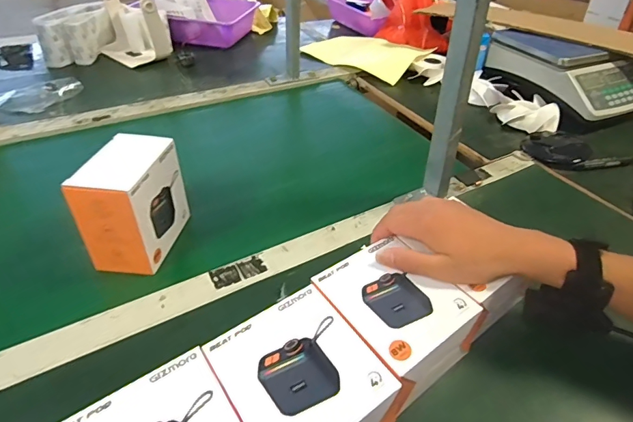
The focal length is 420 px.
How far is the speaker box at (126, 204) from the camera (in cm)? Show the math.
Endpoints: (128, 133), (128, 274)
Real size ≈ 15.2 cm
Size in pixels = 274 − 133 = 141 px
Depth = focal length × real size / size in pixels = 420 × 15.2 / 141 = 45.3 cm
